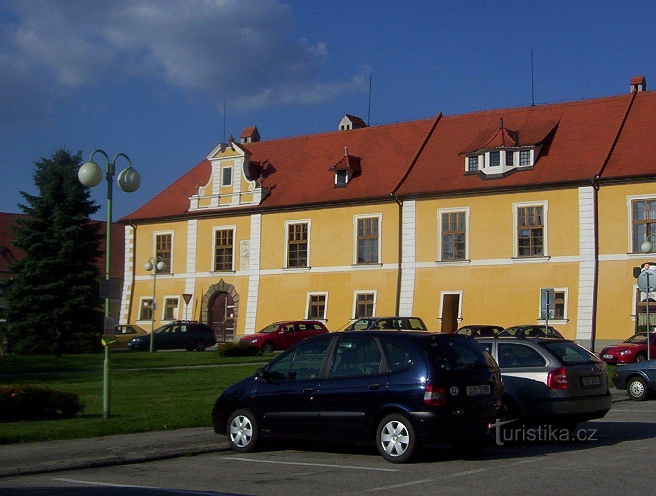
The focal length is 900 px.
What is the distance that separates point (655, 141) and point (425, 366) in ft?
103

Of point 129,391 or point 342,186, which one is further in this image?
point 342,186

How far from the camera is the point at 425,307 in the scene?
42812mm

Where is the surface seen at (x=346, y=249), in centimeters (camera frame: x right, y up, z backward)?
(91, -7, -4556)

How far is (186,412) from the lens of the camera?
17.3 metres

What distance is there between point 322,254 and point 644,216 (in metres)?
16.0

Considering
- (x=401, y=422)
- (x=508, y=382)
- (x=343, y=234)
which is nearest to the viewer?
(x=401, y=422)

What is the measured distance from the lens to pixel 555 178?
4012cm

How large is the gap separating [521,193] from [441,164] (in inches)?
206

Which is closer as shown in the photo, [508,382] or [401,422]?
[401,422]

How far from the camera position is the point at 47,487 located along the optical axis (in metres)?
10.3

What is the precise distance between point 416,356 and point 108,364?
6.92 m

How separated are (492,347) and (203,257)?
121ft

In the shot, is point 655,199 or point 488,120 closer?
point 655,199

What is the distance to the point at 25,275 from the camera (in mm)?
46781

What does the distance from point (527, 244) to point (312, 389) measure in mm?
29613

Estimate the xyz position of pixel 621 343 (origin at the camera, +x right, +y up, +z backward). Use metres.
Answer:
(10.96, -3.56, -33.66)

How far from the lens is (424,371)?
11.7 metres

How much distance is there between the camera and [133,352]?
41.4m

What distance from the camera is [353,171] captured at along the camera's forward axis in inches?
1863

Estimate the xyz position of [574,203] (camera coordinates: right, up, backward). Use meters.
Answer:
(10.82, 1.96, -39.56)

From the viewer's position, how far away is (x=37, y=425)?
15109 millimetres

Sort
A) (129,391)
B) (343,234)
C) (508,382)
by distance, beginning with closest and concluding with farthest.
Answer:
(508,382)
(129,391)
(343,234)
